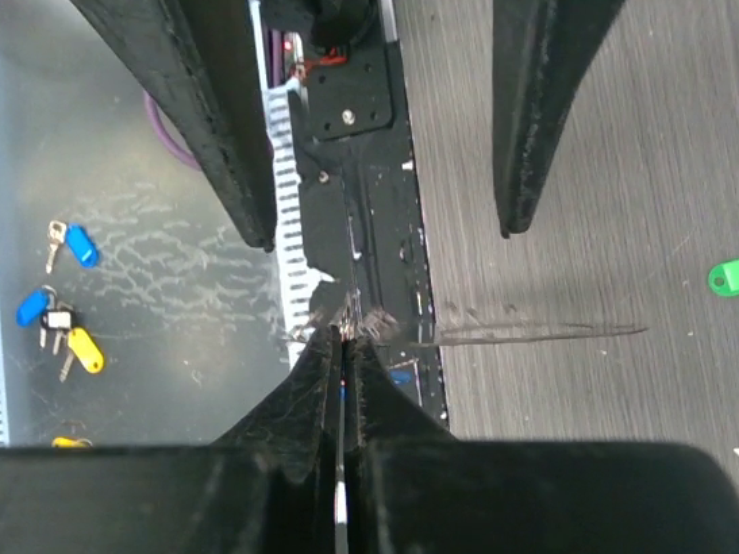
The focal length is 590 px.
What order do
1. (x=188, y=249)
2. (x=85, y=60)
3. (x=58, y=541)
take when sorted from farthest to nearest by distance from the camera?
(x=85, y=60) > (x=188, y=249) > (x=58, y=541)

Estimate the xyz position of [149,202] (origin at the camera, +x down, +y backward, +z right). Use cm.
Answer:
(-7.1, -54.3, -20.7)

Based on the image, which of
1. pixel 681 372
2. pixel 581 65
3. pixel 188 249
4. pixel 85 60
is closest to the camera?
pixel 581 65

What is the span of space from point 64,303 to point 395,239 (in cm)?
34.8

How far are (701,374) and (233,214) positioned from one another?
0.375m

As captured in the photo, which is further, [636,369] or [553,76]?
[636,369]

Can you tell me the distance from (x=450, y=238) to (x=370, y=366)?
0.345m

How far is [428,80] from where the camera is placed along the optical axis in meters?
0.459

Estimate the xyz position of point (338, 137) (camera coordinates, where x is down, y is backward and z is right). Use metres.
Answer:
(-0.115, -0.479, -0.026)

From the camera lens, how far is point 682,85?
1.313 ft

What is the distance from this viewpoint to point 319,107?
1.579ft

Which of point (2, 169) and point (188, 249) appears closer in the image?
point (188, 249)

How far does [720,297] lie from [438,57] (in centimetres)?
26.7

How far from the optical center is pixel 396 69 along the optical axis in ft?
1.534

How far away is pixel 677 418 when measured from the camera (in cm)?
39.8

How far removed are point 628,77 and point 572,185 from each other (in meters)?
0.084

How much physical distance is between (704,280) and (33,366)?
1.993ft

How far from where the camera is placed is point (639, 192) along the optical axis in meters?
0.408

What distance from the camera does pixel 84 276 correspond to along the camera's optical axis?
567 mm

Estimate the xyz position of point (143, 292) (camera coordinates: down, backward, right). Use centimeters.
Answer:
(1.4, -54.3, -21.2)

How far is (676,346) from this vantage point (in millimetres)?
399

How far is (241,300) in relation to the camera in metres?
0.509

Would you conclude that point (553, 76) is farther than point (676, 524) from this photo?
Yes
